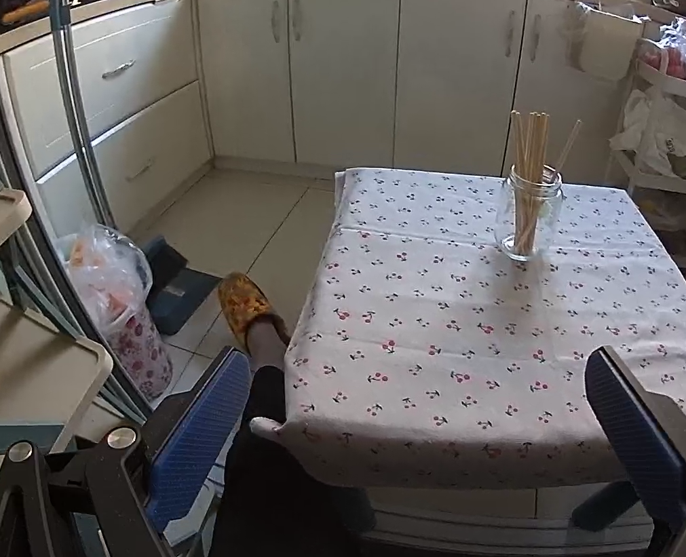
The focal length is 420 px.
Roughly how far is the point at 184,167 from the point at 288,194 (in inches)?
16.43

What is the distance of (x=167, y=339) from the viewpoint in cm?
100.3

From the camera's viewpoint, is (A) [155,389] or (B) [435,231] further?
(A) [155,389]

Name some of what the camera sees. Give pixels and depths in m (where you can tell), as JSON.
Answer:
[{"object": "clear glass jar", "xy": [528, 225]}, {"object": "cherry-print cloth", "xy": [472, 334], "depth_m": 0.438}]

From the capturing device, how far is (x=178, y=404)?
0.294 ft

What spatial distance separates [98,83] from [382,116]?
2.991 ft

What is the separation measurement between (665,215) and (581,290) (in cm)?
83.5

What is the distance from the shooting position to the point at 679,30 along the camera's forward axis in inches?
27.02

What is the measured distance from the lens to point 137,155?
3.900 feet

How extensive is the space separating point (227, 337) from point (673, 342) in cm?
92.6

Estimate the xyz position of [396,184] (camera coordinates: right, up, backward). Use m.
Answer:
(0.088, 0.156, -0.683)

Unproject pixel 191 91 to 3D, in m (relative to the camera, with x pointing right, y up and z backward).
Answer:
(-0.585, 0.658, -1.361)

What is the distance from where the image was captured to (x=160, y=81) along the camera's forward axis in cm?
119.2

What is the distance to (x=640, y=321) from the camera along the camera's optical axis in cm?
41.8

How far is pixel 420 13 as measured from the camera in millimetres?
1032

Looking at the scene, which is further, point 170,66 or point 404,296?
point 170,66

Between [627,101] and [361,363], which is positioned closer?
[361,363]

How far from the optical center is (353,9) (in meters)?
1.082
